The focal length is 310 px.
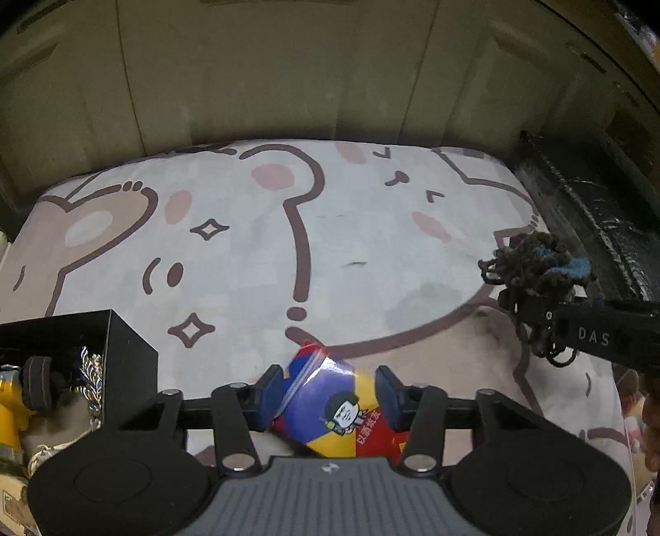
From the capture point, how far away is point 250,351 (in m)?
0.213

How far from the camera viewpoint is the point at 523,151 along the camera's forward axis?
0.368 metres

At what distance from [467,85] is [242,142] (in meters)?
0.308

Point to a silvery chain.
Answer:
(93,383)

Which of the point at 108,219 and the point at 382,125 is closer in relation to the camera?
the point at 108,219

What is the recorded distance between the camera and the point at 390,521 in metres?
0.043

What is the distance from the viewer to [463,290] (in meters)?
0.266

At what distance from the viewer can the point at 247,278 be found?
243 millimetres

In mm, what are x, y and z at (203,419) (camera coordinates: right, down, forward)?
(-41, 38, 90)

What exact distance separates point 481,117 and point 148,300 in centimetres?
47.7

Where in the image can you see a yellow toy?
(10, 407)

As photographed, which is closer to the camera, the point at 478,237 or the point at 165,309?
the point at 165,309

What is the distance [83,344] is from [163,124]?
0.287m

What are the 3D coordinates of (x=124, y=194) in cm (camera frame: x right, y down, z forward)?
(-23.1, -12.2, 27.8)

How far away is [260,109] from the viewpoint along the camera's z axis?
1.032ft

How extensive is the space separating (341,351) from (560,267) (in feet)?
0.557

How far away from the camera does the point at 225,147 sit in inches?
12.81

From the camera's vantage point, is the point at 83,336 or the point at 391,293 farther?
the point at 391,293

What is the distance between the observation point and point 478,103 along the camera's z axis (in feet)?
1.089
